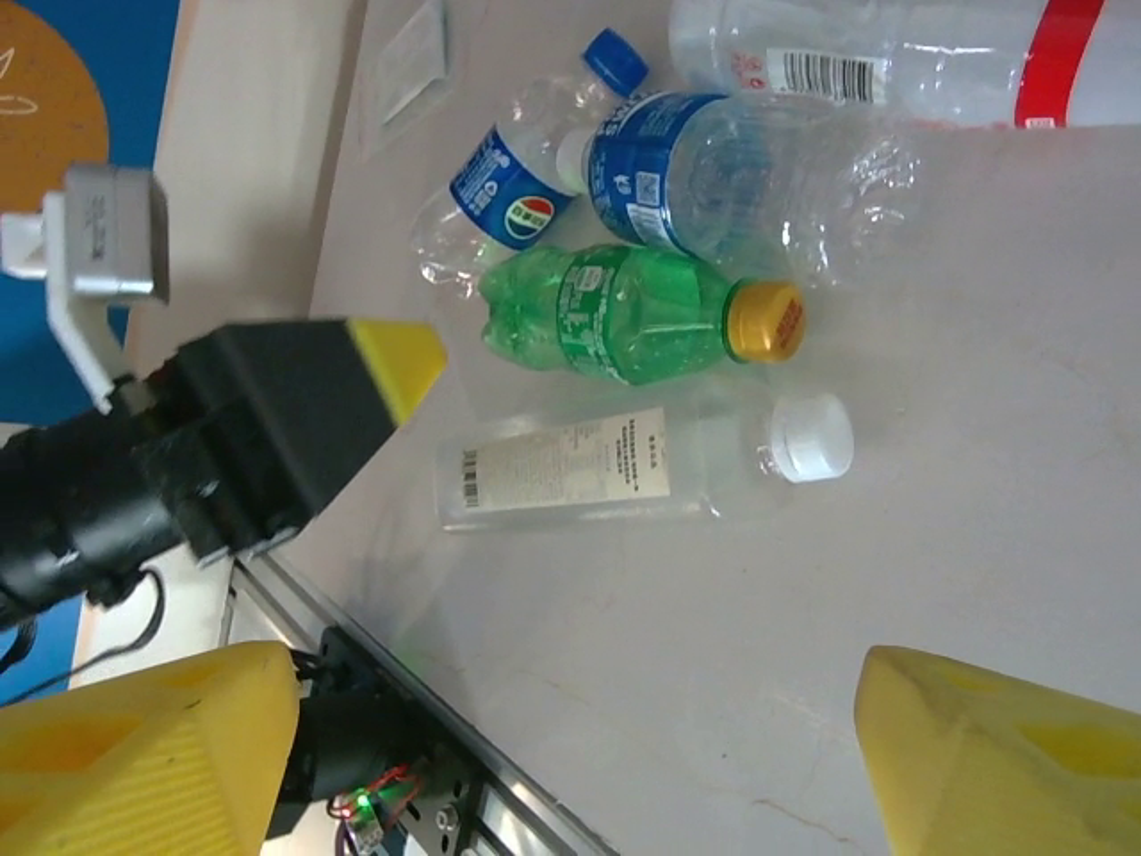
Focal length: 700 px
Q: I'm about to grab the yellow cap at (767, 320). How wide is it? Use cm. Just the number.
A: 3.0
